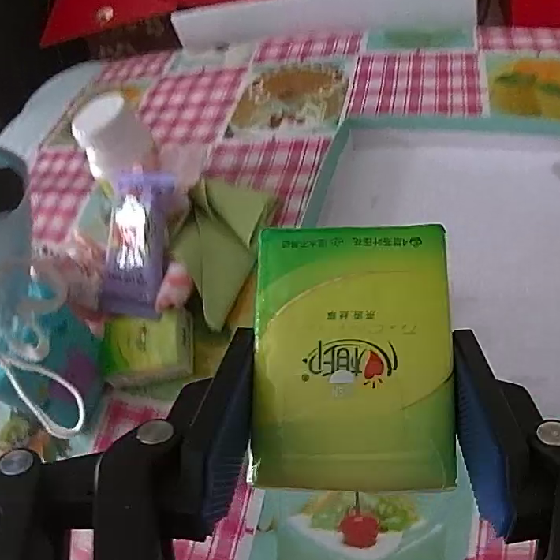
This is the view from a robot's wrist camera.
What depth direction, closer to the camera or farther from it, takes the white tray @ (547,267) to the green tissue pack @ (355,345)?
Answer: closer
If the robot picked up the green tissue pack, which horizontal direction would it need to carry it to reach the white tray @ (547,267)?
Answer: right
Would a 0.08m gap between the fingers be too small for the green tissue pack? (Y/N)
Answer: N
